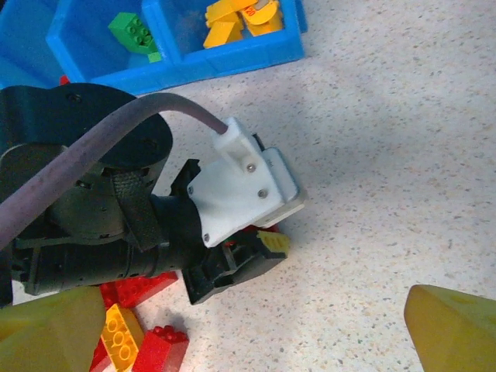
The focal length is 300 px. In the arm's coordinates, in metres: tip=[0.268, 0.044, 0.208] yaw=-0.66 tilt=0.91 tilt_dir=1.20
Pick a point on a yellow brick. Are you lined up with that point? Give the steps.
Yellow brick: at (225, 32)
Where the gripper would land, going straight down: (332, 310)
Offset right in the picture: about -0.090 m
Offset up in the picture: about 0.324 m
Picture right, in the arm's axes = (cos(yaw), sin(yaw)) = (cos(-0.66), sin(-0.66)) = (0.790, -0.613)
Picture up, in the arm's axes = (-sin(yaw), cos(yaw)) = (0.613, 0.790)
Move = offset right * picture right + offset up * picture up = -0.090 * (0.790, -0.613) + 0.324 * (0.613, 0.790) = (0.128, 0.311) m
Target = tip + move = (0.268, 0.044) + (0.128, 0.311) = (0.396, 0.355) m
Length of the move = sqrt(0.128^2 + 0.311^2) = 0.336 m
Lined up (within 0.02 m)? 0.336 >= 0.02, so no
